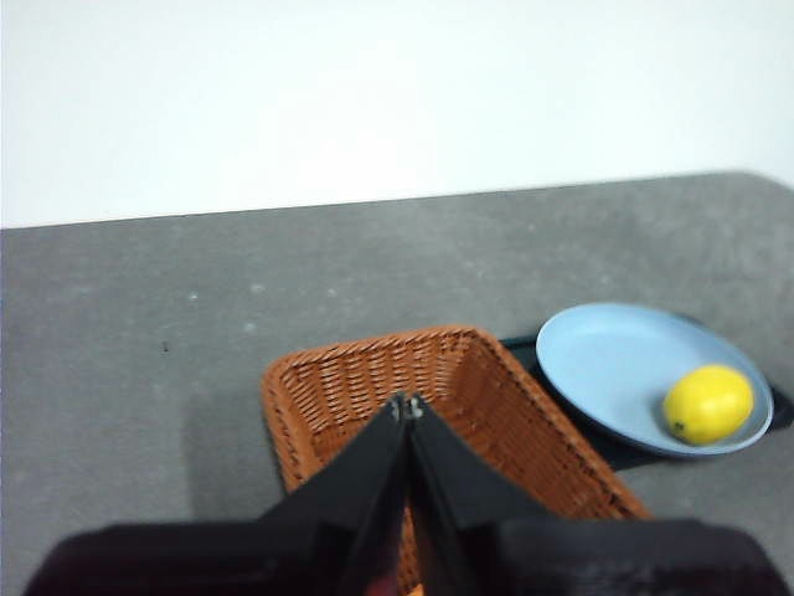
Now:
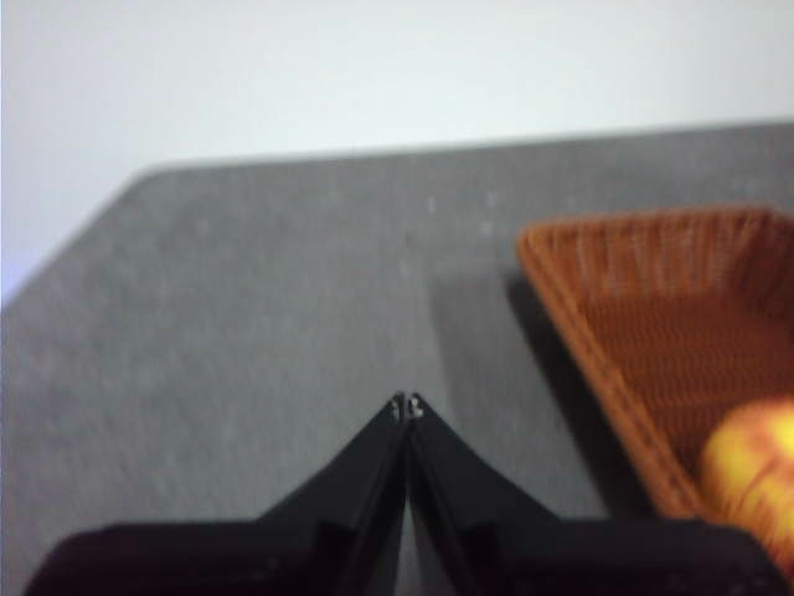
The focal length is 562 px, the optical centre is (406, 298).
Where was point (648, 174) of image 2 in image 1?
[400, 255]
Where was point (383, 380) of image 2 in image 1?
hidden
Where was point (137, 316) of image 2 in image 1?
out of view
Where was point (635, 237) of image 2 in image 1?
[375, 356]
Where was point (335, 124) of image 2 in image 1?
[82, 194]
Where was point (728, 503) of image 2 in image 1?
out of view
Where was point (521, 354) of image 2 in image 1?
[271, 487]
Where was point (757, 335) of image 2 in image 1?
hidden
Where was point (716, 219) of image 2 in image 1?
[438, 335]
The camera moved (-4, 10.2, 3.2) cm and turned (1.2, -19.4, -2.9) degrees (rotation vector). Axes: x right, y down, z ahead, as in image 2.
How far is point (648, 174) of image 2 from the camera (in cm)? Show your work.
Match in image 1: (400, 255)
Lens distortion: small
Corrected for the turn = (400, 255) rotated by (-1.2, 19.4, 2.9) degrees = (599, 270)
Parallax in y = 270 - 174 = 96 px
Pixels from centre = 270 - 298 = -28 px
Depth = (focal length * move down - pixels from centre * move ahead) / parallax = (562 * 10.2 - (-28) * 3.2) / 96 = (5732.4 - (-89.6)) / 96 = 5822 / 96 = 60.6 cm
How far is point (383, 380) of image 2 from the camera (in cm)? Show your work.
Match in image 1: hidden, so can't triangulate
Depth: about 35.5 cm
